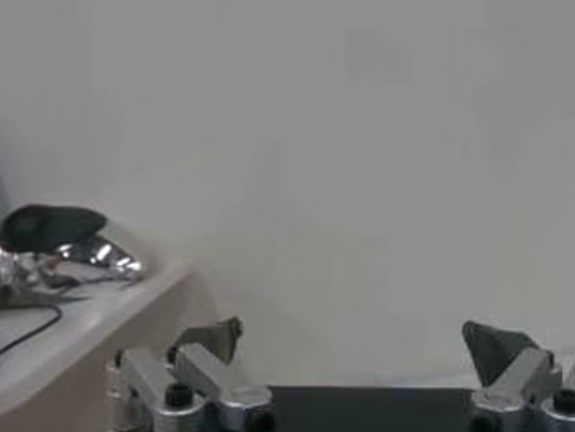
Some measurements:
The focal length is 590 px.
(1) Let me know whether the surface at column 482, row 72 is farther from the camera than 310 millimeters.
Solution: Yep.
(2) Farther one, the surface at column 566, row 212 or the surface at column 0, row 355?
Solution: The surface at column 566, row 212.
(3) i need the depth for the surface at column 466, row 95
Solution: 653 millimeters.
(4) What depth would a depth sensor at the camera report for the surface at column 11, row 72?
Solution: 764 millimeters.
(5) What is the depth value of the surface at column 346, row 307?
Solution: 731 millimeters.
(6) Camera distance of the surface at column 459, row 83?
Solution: 652 millimeters.
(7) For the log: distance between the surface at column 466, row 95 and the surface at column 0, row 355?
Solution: 528 millimeters.
